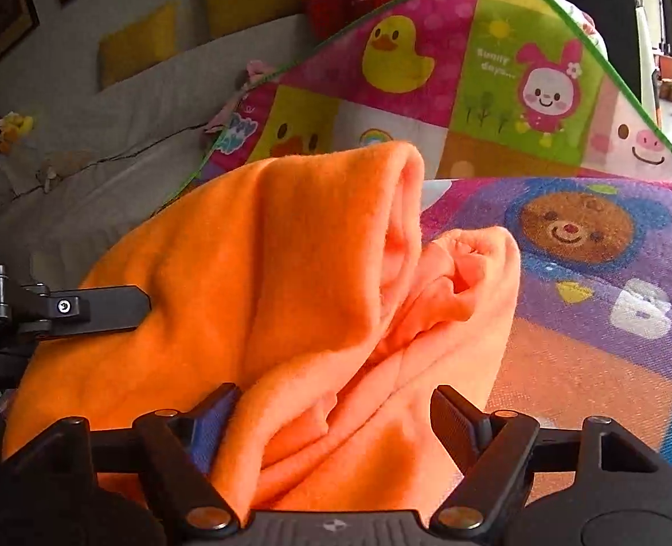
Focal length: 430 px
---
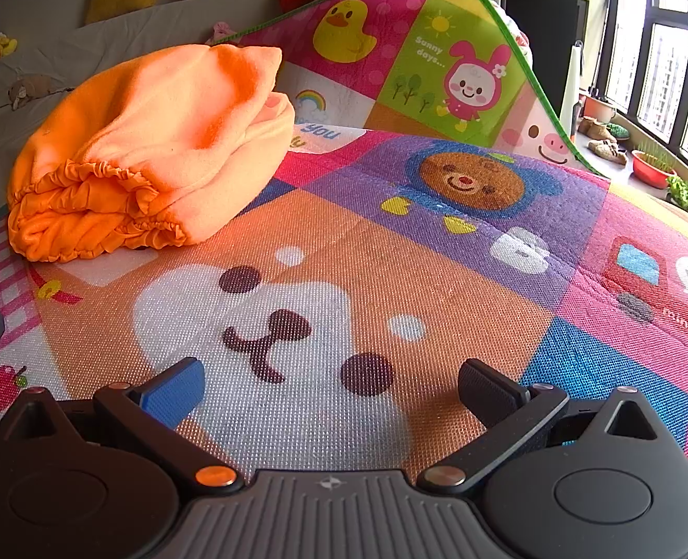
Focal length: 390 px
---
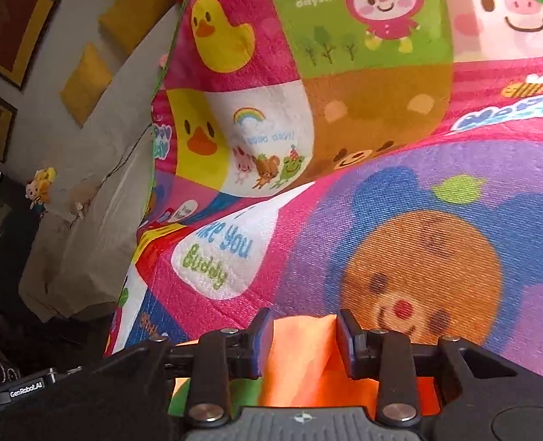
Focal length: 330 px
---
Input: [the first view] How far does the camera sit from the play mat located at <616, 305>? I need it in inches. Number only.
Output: 7.8
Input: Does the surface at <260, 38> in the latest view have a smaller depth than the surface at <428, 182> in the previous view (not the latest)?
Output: No
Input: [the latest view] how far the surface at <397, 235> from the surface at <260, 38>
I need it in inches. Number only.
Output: 12.2
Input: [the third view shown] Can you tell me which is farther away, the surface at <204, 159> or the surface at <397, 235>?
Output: surface at <204, 159>
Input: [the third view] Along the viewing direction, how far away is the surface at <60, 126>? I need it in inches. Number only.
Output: 61.8
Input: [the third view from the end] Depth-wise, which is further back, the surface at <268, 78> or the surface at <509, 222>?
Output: surface at <268, 78>
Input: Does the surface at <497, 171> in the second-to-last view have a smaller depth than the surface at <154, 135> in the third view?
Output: Yes
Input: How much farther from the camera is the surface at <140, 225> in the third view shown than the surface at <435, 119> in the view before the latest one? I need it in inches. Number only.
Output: 9.0
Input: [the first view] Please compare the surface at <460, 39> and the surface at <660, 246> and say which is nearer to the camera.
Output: surface at <660, 246>
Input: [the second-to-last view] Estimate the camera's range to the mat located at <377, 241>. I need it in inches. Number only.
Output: 8.8
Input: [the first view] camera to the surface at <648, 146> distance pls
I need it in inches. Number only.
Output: 17.2
